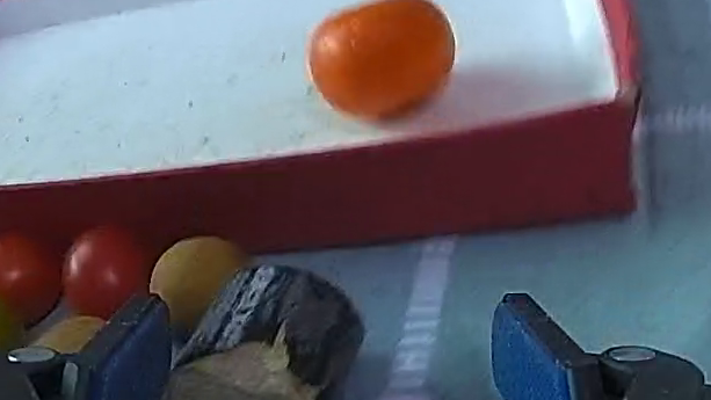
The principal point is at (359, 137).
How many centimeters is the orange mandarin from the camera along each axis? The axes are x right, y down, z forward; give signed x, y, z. 1.5, -1.5, 25.6
